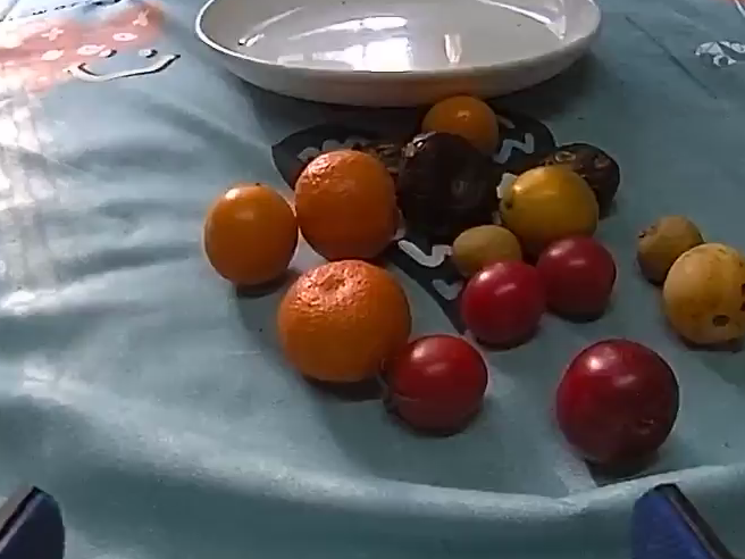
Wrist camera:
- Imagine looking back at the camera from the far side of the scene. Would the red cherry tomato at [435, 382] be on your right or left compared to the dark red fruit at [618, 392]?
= right
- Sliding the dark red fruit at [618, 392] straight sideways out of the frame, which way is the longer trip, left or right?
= left
